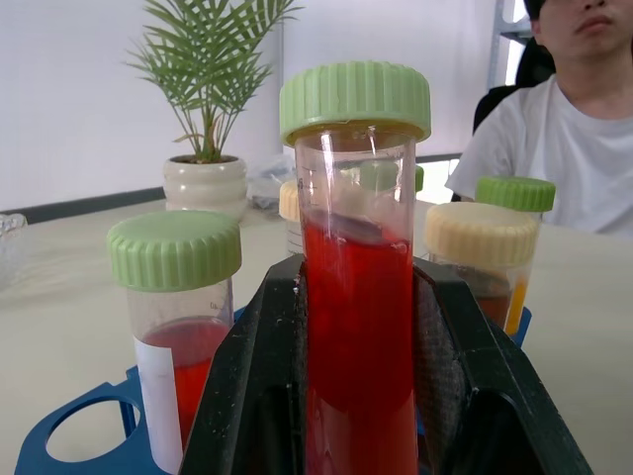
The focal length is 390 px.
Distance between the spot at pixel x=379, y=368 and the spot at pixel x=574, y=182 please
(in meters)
0.852 meters
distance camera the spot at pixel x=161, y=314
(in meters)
0.103 meters
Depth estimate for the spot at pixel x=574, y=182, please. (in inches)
30.2 inches
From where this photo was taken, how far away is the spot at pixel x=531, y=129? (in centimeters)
81.0 centimeters
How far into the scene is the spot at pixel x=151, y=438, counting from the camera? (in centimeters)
12.1 centimeters
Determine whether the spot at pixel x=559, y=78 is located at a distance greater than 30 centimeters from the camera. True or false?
true
